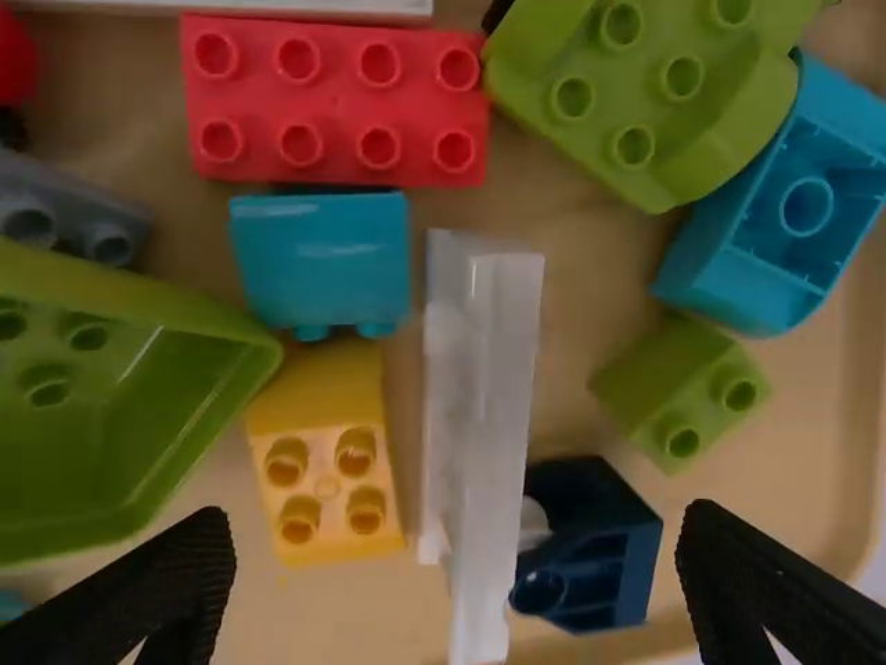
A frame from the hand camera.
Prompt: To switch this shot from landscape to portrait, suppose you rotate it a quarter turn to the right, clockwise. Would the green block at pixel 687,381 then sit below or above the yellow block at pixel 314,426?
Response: below

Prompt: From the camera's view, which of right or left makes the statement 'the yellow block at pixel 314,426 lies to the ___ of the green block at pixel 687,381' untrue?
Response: right

